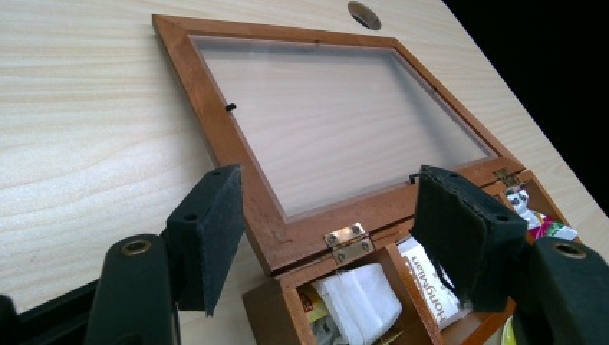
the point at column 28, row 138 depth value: 15.5 centimetres.
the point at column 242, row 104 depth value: 22.8 centimetres.
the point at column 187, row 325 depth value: 14.8 centimetres.
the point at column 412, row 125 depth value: 31.4 centimetres.
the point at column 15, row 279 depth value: 12.9 centimetres.
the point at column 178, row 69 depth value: 18.7 centimetres.
